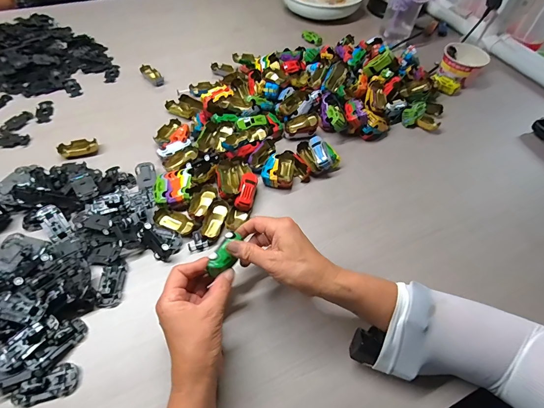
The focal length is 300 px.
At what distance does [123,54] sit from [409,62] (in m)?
0.677

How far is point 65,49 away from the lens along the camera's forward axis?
0.721m

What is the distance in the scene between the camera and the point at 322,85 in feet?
2.090

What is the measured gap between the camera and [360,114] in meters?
0.565

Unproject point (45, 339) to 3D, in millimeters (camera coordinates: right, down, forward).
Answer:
(-267, 160, 359)

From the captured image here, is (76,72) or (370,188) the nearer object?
(370,188)

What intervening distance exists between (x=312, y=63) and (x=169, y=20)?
488mm

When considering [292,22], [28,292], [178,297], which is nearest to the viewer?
[178,297]

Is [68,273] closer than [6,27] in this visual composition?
Yes

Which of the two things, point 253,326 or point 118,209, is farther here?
point 118,209

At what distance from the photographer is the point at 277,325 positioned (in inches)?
15.68

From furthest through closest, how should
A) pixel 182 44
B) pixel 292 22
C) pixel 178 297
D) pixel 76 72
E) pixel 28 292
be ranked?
1. pixel 292 22
2. pixel 182 44
3. pixel 76 72
4. pixel 28 292
5. pixel 178 297

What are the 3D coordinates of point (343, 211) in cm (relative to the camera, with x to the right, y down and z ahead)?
(12.0, 1.3, 50.6)

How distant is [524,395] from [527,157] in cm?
46.5

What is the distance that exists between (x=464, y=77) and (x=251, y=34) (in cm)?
53.3

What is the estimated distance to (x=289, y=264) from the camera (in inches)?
12.97

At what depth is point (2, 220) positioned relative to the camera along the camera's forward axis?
0.451 meters

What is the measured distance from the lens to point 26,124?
0.582 m

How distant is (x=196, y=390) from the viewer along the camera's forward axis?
0.283 meters

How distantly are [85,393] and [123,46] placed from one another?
2.484 ft

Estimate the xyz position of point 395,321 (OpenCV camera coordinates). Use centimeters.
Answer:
(13.3, 12.7, 32.7)

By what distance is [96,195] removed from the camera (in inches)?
18.57

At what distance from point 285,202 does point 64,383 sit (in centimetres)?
36.9
